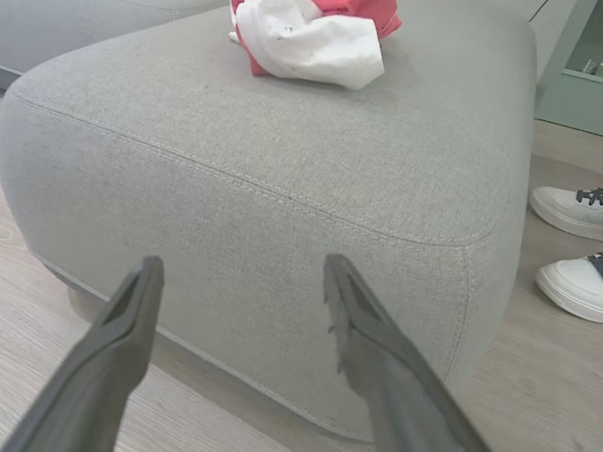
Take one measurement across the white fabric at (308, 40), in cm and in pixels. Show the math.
Real span ~ 14.1 cm
Opposite edges: (238, 6), (379, 75)
Span in the image = sqrt((379 - 238)**2 + (75 - 6)**2) = 157 px
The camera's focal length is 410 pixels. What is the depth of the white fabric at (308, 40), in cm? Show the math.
Depth = focal length * real span / span in the image = 410 * 14.1 / 157 = 36.8 cm
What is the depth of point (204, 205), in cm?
33.7
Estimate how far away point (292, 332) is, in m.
0.343
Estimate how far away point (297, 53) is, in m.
0.369
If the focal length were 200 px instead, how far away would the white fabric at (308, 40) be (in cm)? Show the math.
Depth = focal length * real span / span in the image = 200 * 14.1 / 157 = 18.0 cm
